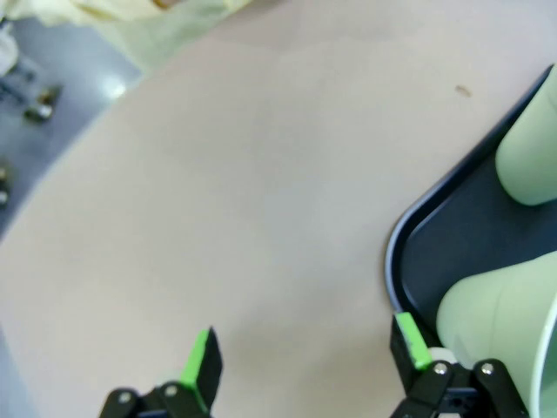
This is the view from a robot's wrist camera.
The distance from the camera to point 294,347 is 0.227 metres.
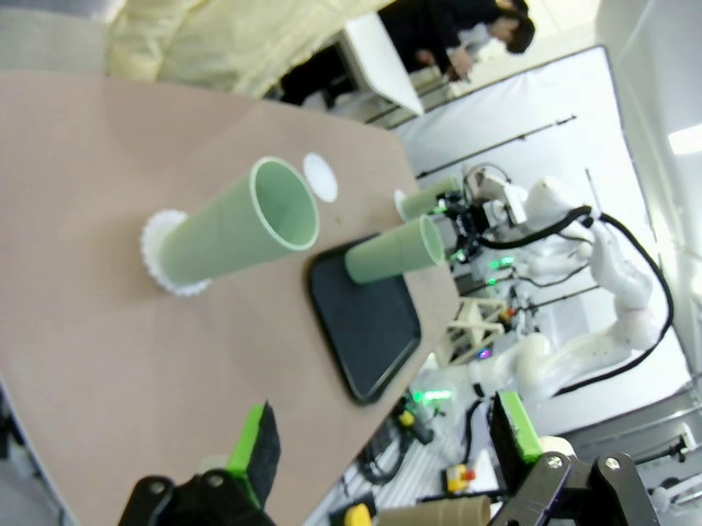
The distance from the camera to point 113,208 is 0.358 metres.
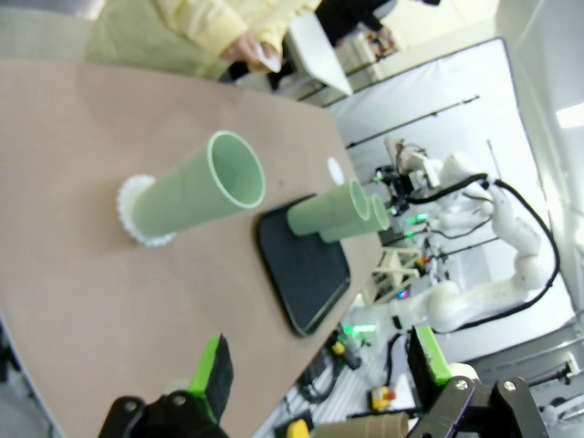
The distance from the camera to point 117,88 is 0.416 metres.
